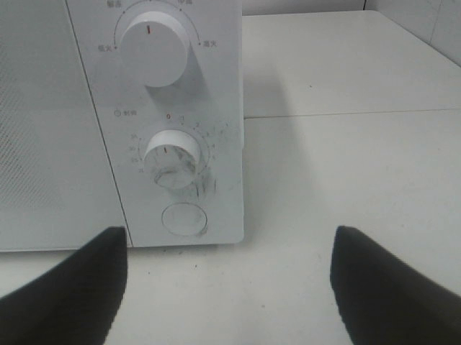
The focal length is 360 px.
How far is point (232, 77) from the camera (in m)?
0.219
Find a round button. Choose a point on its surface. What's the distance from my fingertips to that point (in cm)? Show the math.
Where the fingertips would meet: at (231, 252), depth: about 12.0 cm
Round button: at (184, 219), depth: about 28.5 cm
Ahead = object depth - fingertip depth = 28.5 - 12.0 = 16.5 cm
Right of the fingertips: about -3.7 cm
Down from the fingertips: about 1.7 cm
Straight-line distance = sqrt(ahead^2 + right^2 + down^2) = sqrt(16.5^2 + (-3.7)^2 + 1.7^2) = 17.0 cm
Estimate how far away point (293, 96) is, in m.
0.574
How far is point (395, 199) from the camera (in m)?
0.369
